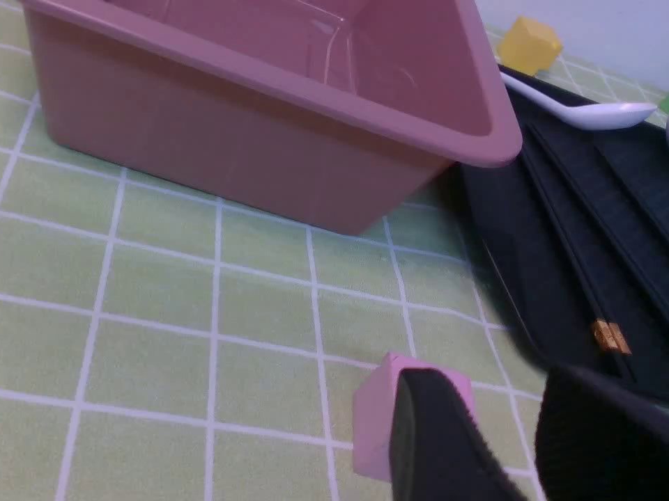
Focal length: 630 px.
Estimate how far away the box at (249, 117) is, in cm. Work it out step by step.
Real span ≈ 21.1 cm
Edge pixels: (45, 117), (515, 117)
Apparent span = 515 - 45 = 470 px
Depth = focal length × real span / apparent span = 630 × 21.1 / 470 = 28.3 cm
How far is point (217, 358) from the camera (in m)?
0.257
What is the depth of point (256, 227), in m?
0.315
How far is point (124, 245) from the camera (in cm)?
27.9
